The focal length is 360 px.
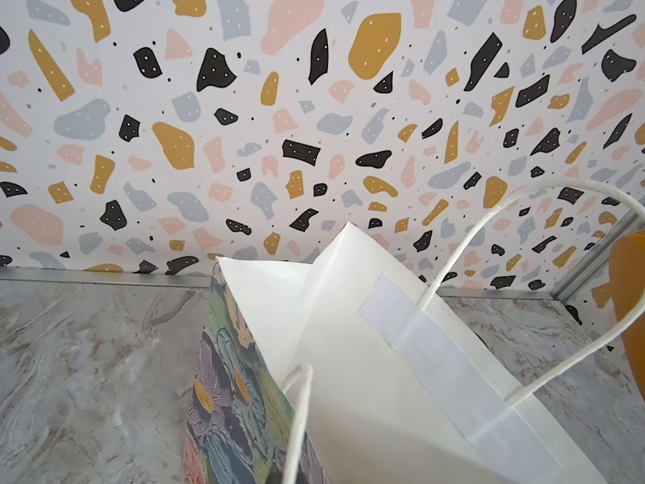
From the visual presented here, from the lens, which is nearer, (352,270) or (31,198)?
(352,270)

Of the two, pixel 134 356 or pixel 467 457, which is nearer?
pixel 467 457

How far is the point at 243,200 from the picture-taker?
51.6 centimetres

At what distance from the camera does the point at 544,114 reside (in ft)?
1.91

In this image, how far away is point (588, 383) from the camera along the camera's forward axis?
653 mm

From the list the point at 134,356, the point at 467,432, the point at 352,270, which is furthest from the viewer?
the point at 134,356

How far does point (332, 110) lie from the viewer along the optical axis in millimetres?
481

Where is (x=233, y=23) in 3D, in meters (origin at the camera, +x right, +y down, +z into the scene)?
(-0.095, -0.205, 0.391)

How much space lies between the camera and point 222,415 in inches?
8.88

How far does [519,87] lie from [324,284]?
43.5 centimetres

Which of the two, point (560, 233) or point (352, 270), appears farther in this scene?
point (560, 233)

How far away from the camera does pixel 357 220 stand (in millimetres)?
601

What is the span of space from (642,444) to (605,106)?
0.48 m

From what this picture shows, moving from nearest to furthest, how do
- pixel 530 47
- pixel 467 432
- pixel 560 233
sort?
pixel 467 432, pixel 530 47, pixel 560 233

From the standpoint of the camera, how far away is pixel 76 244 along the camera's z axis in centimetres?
47.2

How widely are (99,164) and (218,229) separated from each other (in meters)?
0.17

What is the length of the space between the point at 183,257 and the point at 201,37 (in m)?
0.28

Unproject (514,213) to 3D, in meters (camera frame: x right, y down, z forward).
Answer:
(0.334, -0.040, 0.693)

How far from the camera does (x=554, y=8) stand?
495 mm

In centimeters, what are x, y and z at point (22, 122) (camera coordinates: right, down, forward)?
(-32.3, -11.9, 37.2)

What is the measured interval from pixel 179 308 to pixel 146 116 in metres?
0.23

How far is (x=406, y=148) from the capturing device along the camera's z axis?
1.800 feet

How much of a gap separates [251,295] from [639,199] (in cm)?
83.4
